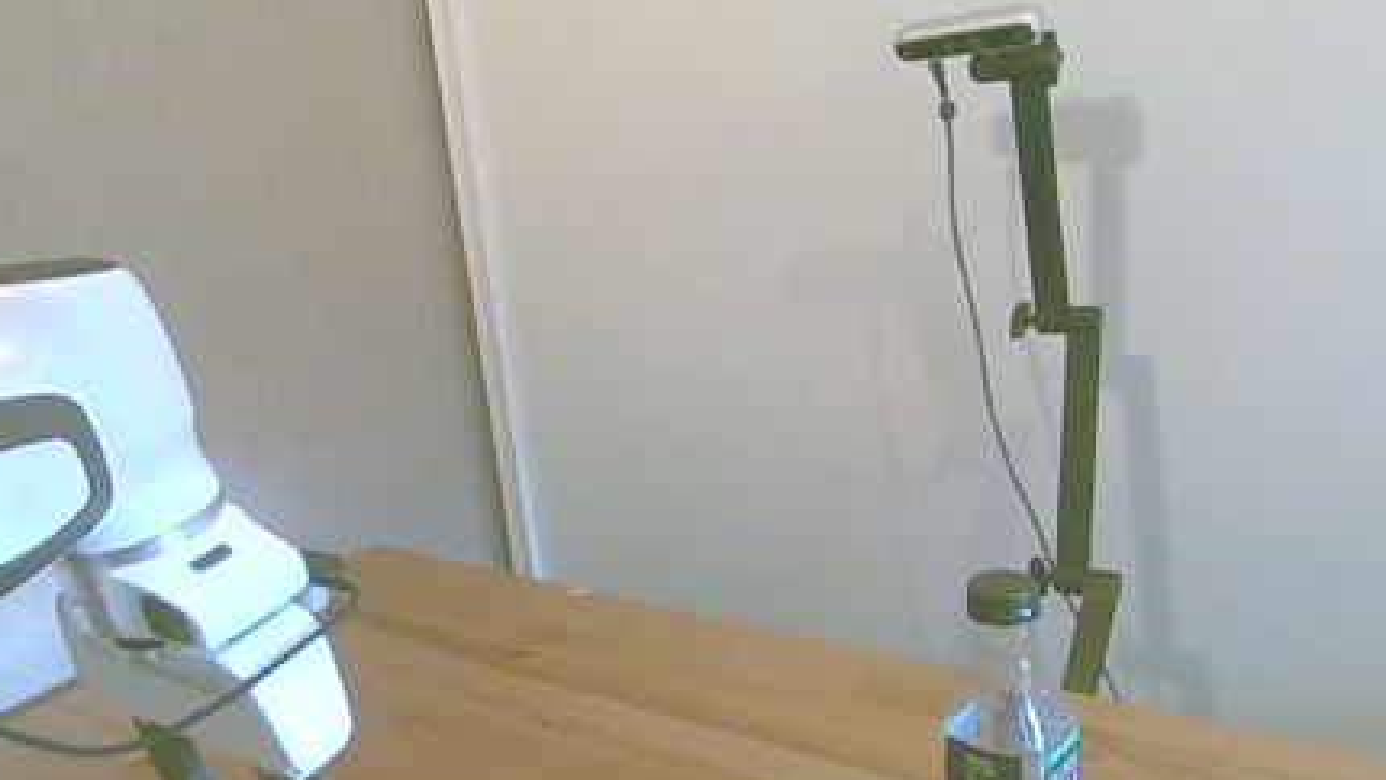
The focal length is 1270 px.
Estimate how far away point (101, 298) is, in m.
0.570
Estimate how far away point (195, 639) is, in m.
0.578
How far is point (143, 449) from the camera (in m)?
0.585
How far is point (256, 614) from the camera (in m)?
0.584
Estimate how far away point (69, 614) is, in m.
0.692
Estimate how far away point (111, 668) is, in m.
0.687
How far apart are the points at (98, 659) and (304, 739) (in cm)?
16.7
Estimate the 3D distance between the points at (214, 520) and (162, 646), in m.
0.068
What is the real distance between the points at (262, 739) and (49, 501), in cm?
15.7
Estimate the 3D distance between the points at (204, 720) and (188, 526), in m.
0.106
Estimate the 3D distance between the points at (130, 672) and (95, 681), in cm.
4.9
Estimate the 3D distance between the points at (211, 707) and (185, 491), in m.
0.111
